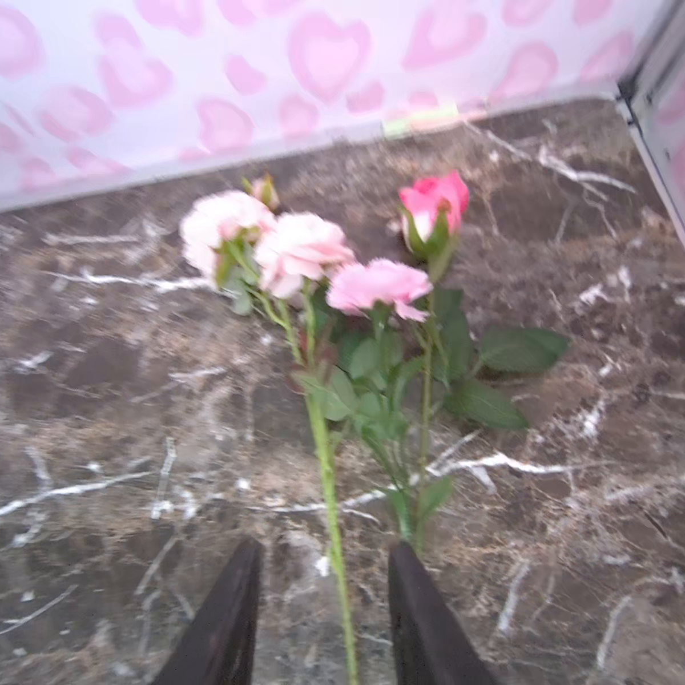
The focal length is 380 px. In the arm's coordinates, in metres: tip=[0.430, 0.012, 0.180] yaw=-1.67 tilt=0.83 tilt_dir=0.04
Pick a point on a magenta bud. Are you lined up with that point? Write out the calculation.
Magenta bud: pixel (434, 201)
Where the gripper would land if lowered vertically: (361, 521)
Gap right in the image ≈ 0.062 m
Gap up in the image ≈ 0.207 m
Image right, in the arm's axes = (cos(yaw), sin(yaw)) = (cos(-1.67), sin(-1.67)) = (-0.099, -0.995)
Image up, in the arm's axes = (-sin(yaw), cos(yaw)) = (0.995, -0.099)
Move = gap right · image right + gap up · image up = 0.062 · (-0.099, -0.995) + 0.207 · (0.995, -0.099) = (0.200, -0.082) m
Target = tip + move = (0.430, 0.012) + (0.200, -0.082) = (0.630, -0.070) m
Length of the move = √(0.200² + (-0.082)²) = 0.216 m
Lined up (within 0.02 m)? 0.216 ≥ 0.02, so no
